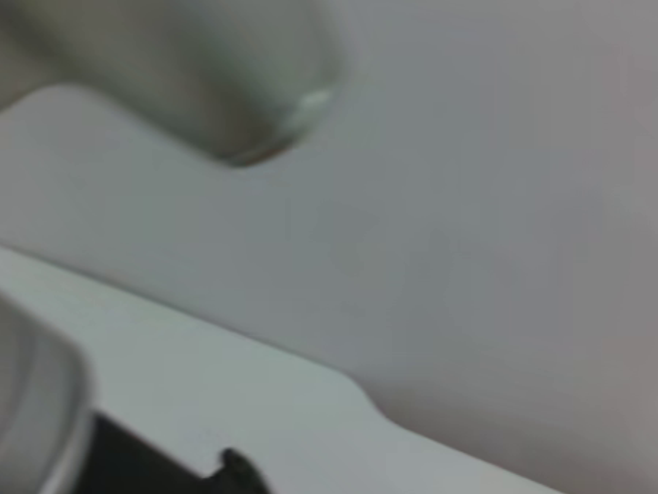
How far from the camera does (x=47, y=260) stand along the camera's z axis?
69.8cm

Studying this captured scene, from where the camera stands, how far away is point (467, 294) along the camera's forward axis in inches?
18.69

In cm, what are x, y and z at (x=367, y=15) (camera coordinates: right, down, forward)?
(1.9, -11.1, 42.3)

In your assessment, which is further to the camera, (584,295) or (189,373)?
(189,373)

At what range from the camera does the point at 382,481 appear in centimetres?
48.7

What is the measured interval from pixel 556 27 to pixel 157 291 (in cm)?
36.1

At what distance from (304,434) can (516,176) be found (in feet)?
0.663

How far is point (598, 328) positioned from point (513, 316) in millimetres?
44

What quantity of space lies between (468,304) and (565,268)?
0.209 ft

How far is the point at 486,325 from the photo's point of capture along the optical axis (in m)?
0.478

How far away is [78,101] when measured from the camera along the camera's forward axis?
22.49 inches

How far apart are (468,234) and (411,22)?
0.367 ft

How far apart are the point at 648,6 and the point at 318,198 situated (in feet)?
0.685

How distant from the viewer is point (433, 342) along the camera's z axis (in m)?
0.507

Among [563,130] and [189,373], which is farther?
[189,373]

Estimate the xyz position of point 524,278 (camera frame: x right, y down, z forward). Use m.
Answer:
(0.098, 0.016, 0.448)

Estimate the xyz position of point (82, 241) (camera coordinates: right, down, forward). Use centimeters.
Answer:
(-18.3, -0.4, 65.4)

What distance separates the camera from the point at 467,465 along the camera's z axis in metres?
0.494

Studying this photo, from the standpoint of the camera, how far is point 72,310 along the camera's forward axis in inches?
25.19

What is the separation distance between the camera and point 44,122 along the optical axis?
59.9 centimetres
